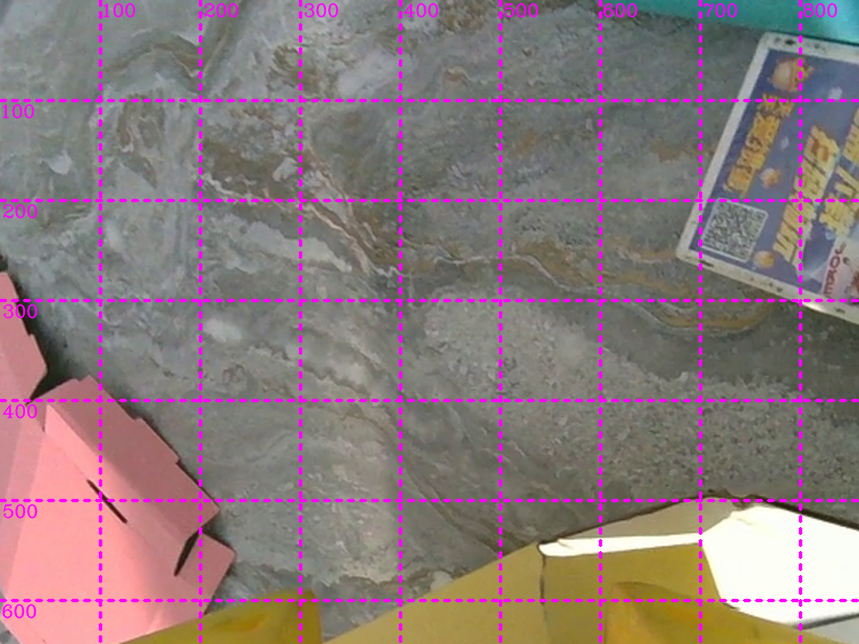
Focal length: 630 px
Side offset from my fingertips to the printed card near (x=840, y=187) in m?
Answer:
Looks like 0.094 m right.
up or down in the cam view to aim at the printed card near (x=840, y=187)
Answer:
In the picture, up.
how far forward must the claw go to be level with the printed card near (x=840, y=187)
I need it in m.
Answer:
It's 0.089 m.
